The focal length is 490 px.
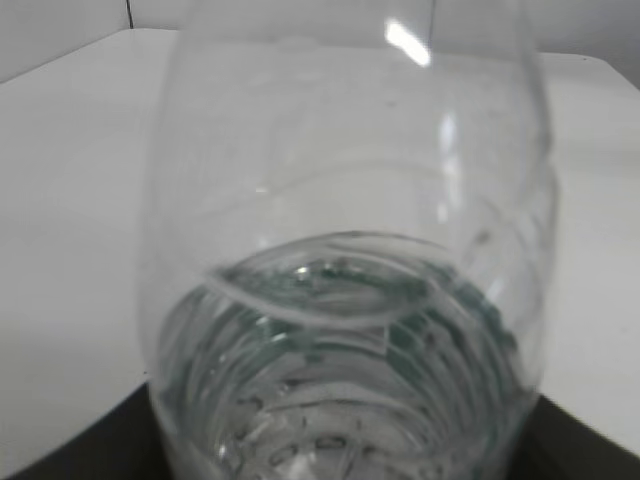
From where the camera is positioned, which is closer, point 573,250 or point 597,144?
point 573,250

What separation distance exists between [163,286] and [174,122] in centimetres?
17.0

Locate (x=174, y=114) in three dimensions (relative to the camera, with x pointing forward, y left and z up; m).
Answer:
(0.362, 0.106, 0.080)

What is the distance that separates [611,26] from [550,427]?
1.927 ft

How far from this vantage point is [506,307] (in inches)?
8.54

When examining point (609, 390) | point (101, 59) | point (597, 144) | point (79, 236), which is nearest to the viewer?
point (609, 390)

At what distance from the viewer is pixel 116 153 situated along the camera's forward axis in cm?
32.6

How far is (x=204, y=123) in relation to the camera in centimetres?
34.6

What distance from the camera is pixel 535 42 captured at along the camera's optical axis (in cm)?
55.1

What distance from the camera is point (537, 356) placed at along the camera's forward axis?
0.657 ft

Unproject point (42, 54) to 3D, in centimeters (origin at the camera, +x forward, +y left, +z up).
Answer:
(44.9, 25.1, 15.3)

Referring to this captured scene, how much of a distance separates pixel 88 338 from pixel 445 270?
158 mm

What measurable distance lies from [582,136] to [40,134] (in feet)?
1.30

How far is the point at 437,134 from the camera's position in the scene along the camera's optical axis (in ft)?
1.15

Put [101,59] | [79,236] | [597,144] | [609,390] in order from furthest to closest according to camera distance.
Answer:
[101,59], [597,144], [79,236], [609,390]

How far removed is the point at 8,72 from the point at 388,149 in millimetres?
328

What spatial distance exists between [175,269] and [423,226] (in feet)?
0.42

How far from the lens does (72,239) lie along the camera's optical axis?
25.1 centimetres

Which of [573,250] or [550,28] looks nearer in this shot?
[573,250]

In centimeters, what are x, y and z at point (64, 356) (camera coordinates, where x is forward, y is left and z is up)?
(19.2, 9.9, -5.1)

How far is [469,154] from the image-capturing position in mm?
330

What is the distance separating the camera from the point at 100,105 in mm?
387

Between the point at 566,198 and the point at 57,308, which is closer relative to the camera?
the point at 57,308
